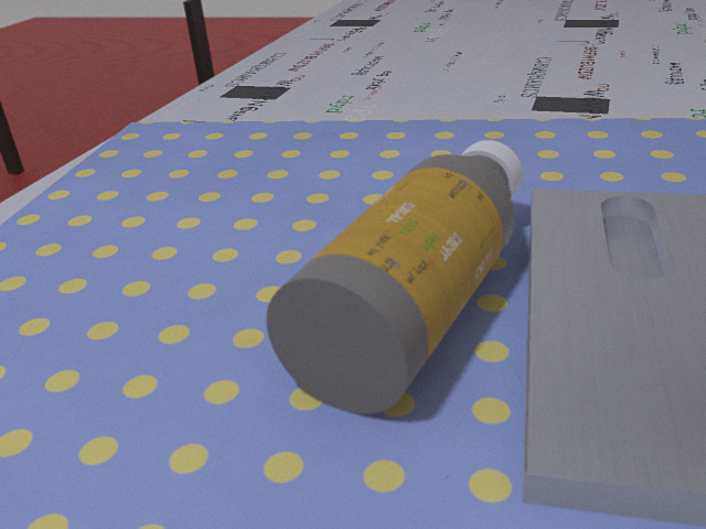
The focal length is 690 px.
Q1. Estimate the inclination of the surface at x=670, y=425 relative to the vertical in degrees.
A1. 90 degrees

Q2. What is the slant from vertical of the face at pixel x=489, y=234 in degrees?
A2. 18 degrees

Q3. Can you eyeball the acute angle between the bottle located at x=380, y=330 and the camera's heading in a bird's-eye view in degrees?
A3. 31 degrees

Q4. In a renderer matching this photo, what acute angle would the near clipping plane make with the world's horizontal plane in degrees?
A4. 59 degrees

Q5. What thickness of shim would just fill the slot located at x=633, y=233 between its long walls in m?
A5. 0.02 m

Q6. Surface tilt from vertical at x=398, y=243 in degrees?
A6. 70 degrees

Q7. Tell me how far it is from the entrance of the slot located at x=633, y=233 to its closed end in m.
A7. 0.01 m

